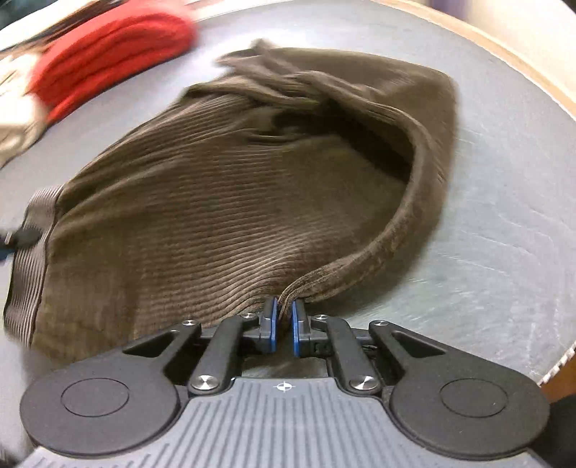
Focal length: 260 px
(1) Find the depth of the point at (219, 377).
Solution: Around 6.0 centimeters.
(2) How much more remote from the camera is the point at (458, 84) than the point at (476, 304)?
Solution: That's about 17.4 centimeters.
(3) Find the distance between the point at (458, 115) and the camera.
Solution: Somewhere near 29.4 centimeters.
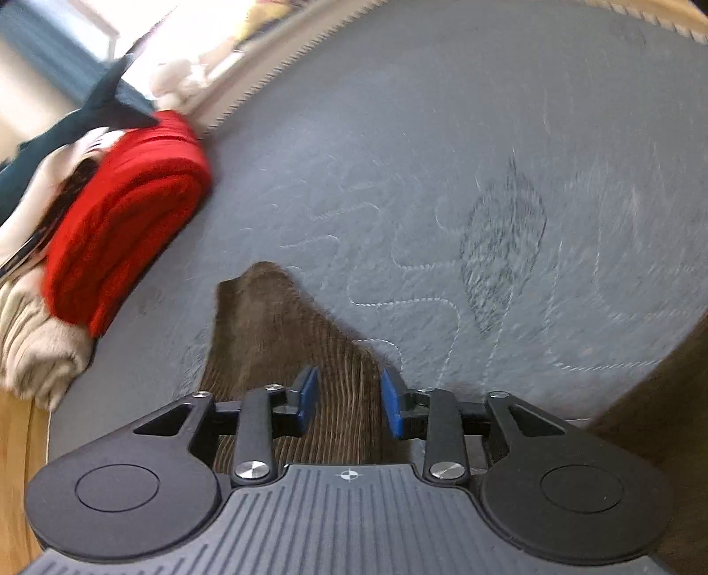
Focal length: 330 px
(4) Find the depth of the point at (202, 182).
Solution: Around 67.6 centimeters.
(5) How much more remote from the camera is the point at (151, 165) than the point at (276, 247)?
Solution: That's about 16.9 centimeters.
(6) Find the distance between the point at (99, 393) and the camera.
Solution: Somewhere near 59.7 centimeters.
